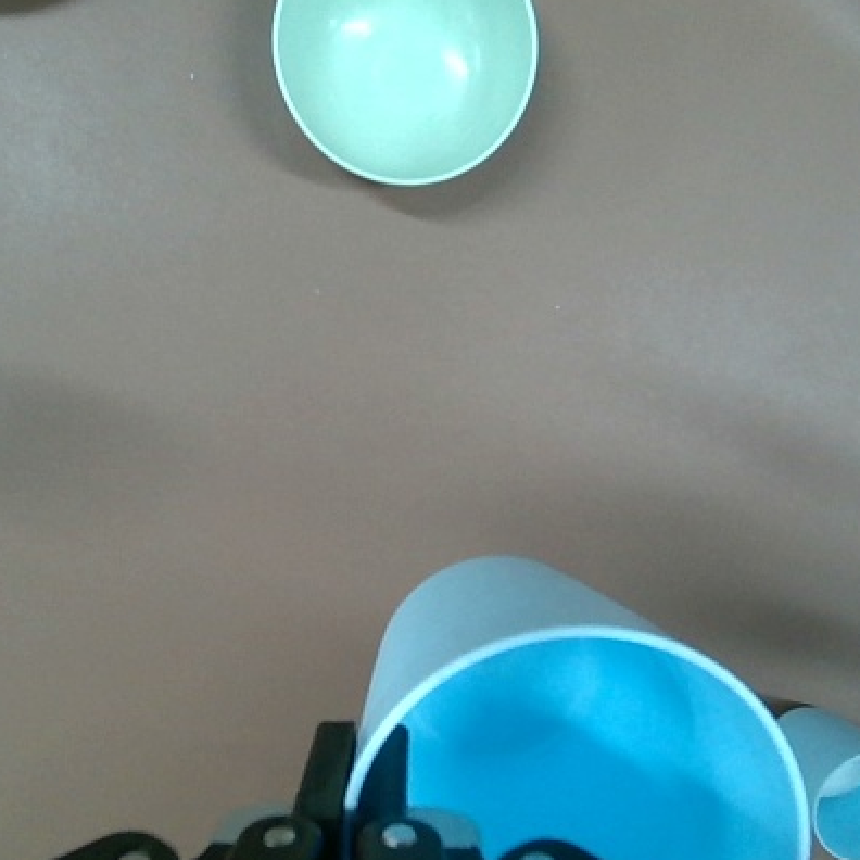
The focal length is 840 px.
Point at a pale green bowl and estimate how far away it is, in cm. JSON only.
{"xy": [402, 53], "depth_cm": 46.4}
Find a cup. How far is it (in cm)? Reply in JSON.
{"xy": [567, 724], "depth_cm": 21.4}
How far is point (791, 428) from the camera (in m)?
0.541
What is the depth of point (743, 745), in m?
0.154
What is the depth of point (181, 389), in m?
0.503
